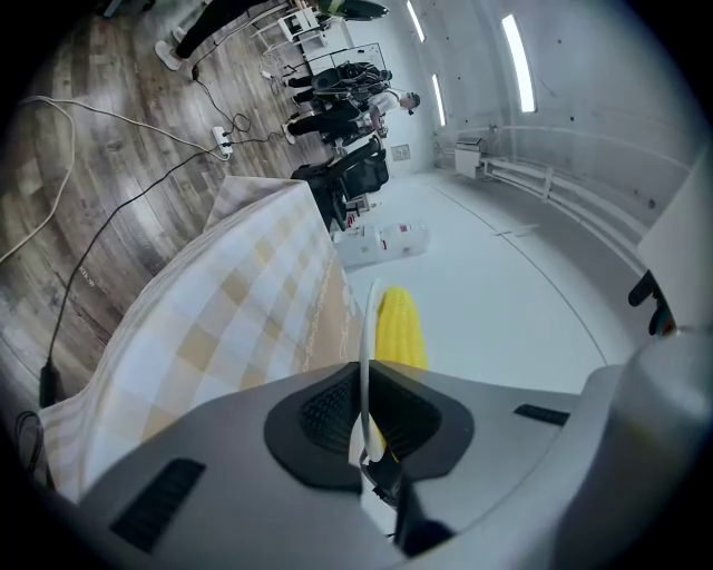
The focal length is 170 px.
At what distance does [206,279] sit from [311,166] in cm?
131.8

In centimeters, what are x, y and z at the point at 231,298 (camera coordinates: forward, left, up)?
(14.4, 12.6, -2.0)

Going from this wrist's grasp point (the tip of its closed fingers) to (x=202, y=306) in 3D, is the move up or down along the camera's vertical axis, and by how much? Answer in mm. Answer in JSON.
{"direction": "up", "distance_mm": 29}

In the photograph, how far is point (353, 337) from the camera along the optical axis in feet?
1.695

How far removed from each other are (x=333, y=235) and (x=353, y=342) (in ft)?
4.193

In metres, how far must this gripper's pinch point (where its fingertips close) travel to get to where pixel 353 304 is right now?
0.485

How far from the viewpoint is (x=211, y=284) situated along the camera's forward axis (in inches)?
4.92

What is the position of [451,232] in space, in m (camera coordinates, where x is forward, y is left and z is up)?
(1.659, -1.023, 0.509)

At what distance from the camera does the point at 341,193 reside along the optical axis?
6.136ft

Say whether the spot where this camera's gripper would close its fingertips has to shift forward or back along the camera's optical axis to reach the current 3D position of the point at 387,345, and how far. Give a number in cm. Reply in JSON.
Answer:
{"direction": "forward", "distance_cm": 3.3}

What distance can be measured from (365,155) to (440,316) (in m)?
1.148

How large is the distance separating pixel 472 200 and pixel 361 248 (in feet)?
6.664

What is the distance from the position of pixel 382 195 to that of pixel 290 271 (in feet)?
11.623

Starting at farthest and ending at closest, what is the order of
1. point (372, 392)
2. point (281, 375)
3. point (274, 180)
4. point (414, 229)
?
point (414, 229), point (274, 180), point (281, 375), point (372, 392)

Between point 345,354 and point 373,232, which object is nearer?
point 345,354

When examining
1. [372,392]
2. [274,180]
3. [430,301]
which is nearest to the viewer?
[372,392]

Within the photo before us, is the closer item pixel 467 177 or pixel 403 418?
pixel 403 418

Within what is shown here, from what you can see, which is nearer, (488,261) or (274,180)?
(274,180)

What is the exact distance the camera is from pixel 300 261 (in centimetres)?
29.3

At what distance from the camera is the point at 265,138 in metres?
1.279

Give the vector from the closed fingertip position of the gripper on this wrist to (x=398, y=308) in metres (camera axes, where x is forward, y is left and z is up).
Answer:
(0.047, -0.031, 0.024)

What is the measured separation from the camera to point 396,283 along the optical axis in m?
1.319

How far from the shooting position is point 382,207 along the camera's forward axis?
2.686m

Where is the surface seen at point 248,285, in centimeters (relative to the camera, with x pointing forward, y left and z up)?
(17.1, 12.3, -0.8)

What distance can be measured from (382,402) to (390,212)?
2.675m

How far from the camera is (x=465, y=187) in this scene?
264.3cm

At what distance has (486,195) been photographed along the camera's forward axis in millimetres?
2185
